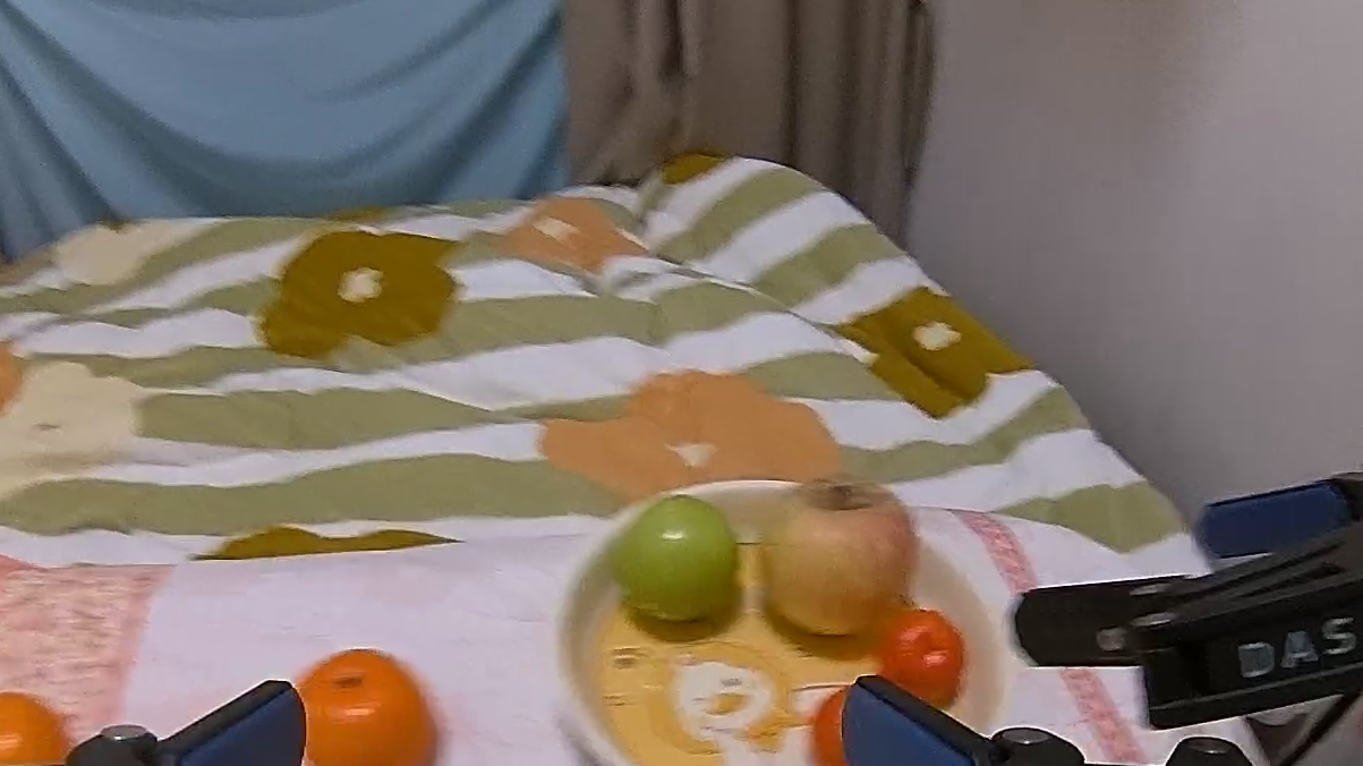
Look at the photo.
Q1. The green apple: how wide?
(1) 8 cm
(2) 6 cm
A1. 2

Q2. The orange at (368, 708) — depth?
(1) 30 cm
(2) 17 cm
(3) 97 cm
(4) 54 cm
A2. 1

